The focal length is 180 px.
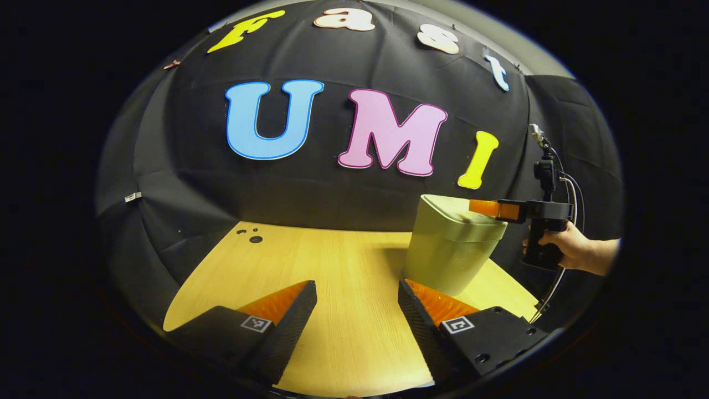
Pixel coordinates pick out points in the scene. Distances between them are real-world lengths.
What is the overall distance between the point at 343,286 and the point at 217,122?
71.0 centimetres

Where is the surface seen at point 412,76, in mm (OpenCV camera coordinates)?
(189, -486, 422)

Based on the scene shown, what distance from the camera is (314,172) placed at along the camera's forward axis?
574 mm

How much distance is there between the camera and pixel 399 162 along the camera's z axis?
22.83 inches

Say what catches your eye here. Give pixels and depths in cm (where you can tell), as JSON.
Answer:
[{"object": "black cloth wall", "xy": [333, 182], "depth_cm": 60.2}, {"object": "pale green desktop bin", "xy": [450, 250], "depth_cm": 33.0}, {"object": "cable", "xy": [558, 280]}, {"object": "wooden table", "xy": [343, 260], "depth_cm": 56.5}]

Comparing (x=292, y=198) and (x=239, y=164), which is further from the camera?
(x=292, y=198)

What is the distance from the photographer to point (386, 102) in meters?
0.466

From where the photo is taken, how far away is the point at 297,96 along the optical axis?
1.361 feet

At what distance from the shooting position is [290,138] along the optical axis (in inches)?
18.97

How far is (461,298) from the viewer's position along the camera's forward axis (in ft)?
1.284

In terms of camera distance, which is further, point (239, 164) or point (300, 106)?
point (239, 164)

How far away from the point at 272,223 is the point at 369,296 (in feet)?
1.695

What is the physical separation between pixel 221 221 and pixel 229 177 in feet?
0.906

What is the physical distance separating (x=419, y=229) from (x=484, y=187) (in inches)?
19.38

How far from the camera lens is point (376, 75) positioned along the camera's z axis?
41.5cm

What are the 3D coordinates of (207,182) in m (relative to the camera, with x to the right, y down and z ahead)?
(-0.573, -0.100, 0.509)

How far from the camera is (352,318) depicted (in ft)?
1.113

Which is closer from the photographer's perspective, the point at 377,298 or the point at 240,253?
the point at 377,298
